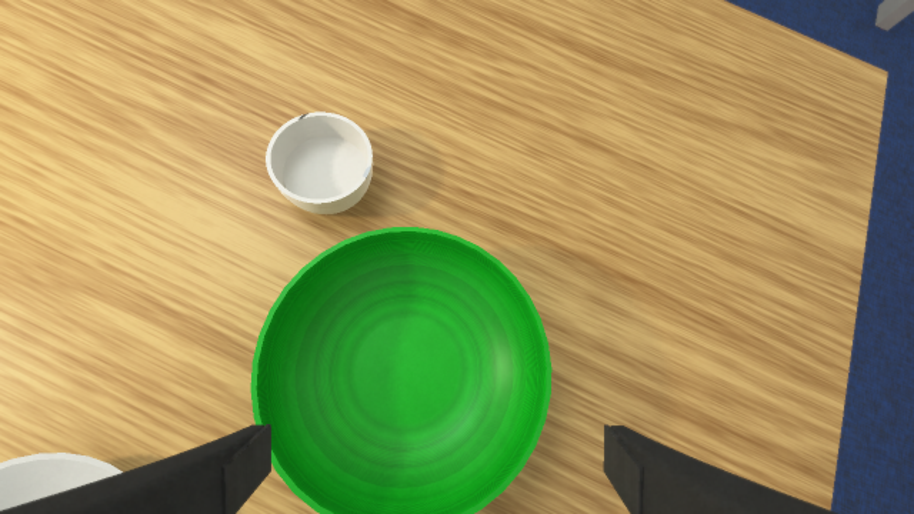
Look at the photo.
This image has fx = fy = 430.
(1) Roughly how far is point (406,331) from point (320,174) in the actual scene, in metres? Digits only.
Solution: 0.130
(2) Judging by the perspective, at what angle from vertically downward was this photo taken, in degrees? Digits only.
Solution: 19
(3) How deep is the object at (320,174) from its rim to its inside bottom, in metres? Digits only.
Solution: 0.022
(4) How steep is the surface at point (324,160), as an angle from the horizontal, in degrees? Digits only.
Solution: 0
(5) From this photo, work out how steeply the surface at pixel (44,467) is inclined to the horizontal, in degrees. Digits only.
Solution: 36
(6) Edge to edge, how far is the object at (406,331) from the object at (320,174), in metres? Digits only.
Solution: 0.038
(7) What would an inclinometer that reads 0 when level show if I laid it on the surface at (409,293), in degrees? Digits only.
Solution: 28
